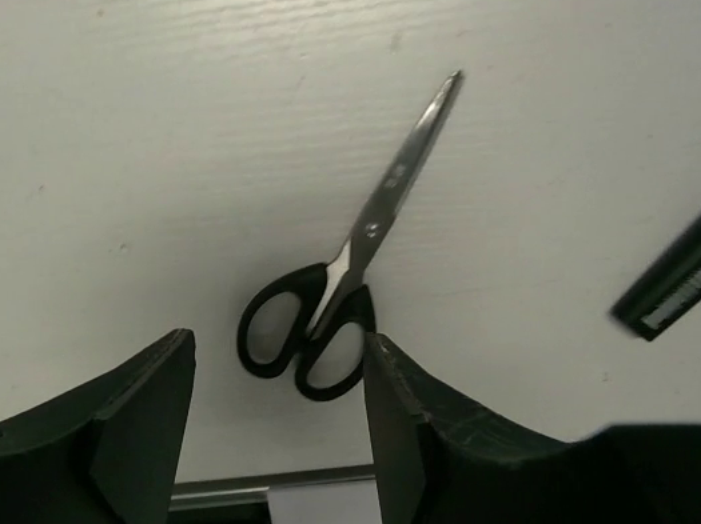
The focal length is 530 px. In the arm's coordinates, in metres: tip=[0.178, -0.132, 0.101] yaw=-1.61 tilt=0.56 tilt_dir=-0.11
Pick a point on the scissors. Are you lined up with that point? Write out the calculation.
Scissors: at (330, 291)
Going straight down, the gripper lands at: (276, 256)
Error right in the picture ≈ 0.025 m
Error up in the picture ≈ -0.016 m
Picture right, in the arm's axes = (cos(yaw), sin(yaw)) = (cos(-1.61), sin(-1.61)) = (-0.039, -0.999)
Picture up, in the arm's axes = (-sin(yaw), cos(yaw)) = (0.999, -0.039)
Move = error right · picture right + error up · picture up = 0.025 · (-0.039, -0.999) + (-0.016) · (0.999, -0.039) = (-0.017, -0.024) m
Goal = tip + move = (0.178, -0.132) + (-0.017, -0.024) = (0.161, -0.156) m
Distance to move = √((-0.017)² + (-0.024)²) = 0.029 m
Lined up (within 0.02 m)? 0.029 ≥ 0.02, so no
